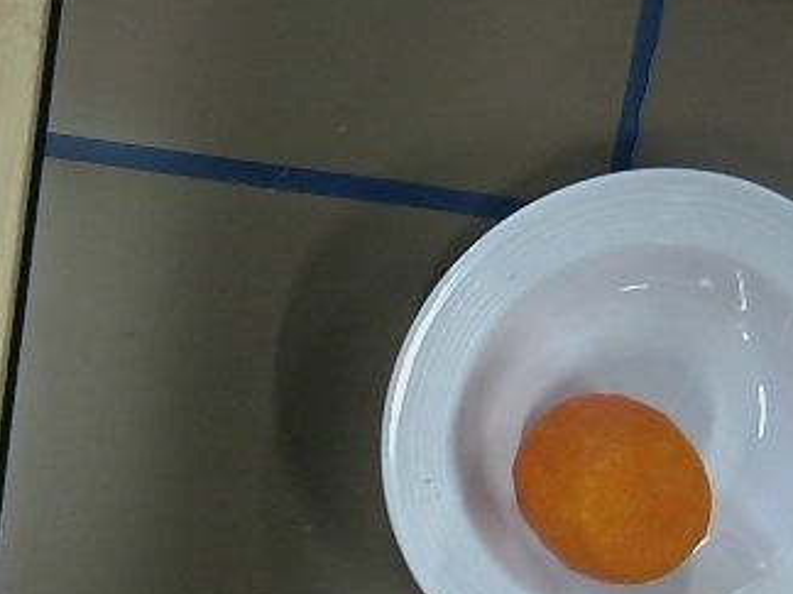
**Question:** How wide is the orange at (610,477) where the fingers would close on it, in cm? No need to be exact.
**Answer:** 8 centimetres

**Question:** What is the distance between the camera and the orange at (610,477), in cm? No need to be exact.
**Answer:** 42 centimetres

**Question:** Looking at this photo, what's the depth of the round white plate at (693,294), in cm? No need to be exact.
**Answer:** 47 centimetres

